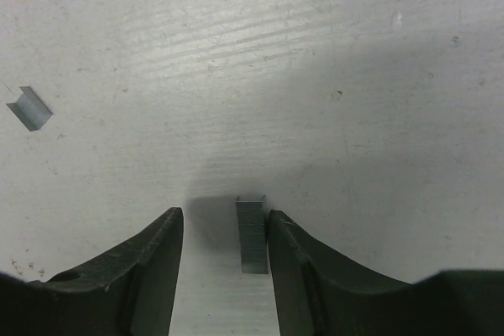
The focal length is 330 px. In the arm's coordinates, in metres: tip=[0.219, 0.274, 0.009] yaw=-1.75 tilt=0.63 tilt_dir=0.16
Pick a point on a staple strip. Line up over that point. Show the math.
Staple strip: pixel (252, 233)
Going straight down, the gripper lands at: (227, 212)
Gap right in the image ~ 0.013 m
Gap up in the image ~ -0.009 m
Image right, in the arm's axes = (cos(yaw), sin(yaw)) = (cos(-1.75), sin(-1.75)) = (-0.178, -0.984)
Image up, in the arm's axes = (-sin(yaw), cos(yaw)) = (0.984, -0.178)
Move = gap right * image right + gap up * image up = 0.013 * (-0.178, -0.984) + (-0.009) * (0.984, -0.178) = (-0.011, -0.011) m
Target = tip + move = (0.219, 0.274) + (-0.011, -0.011) = (0.208, 0.263) m
Distance to move = sqrt((-0.011)**2 + (-0.011)**2) = 0.016 m
Lined up already (within 0.02 m)? 0.016 < 0.02, so yes
